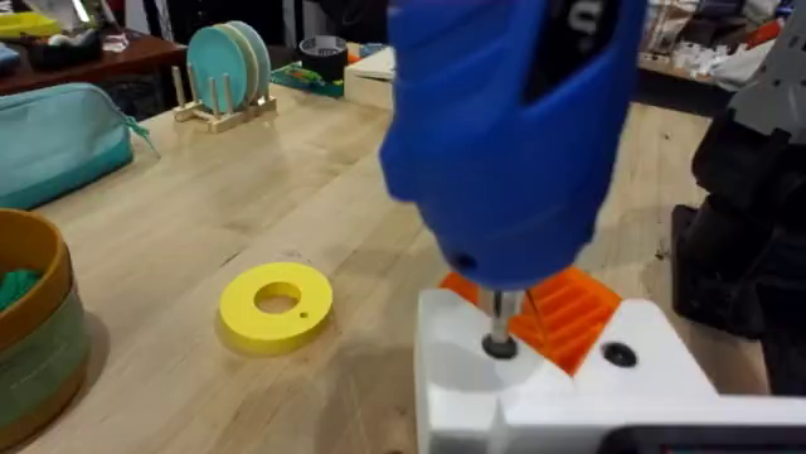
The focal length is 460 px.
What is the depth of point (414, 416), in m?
0.309
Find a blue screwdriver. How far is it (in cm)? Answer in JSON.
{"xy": [516, 128], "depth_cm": 9.2}
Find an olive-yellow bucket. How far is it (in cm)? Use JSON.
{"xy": [39, 328], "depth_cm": 25.2}
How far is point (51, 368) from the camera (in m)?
0.271
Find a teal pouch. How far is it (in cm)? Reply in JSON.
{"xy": [58, 139], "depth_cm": 49.0}
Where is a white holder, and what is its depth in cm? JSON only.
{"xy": [505, 378], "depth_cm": 10.6}
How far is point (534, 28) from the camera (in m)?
0.085
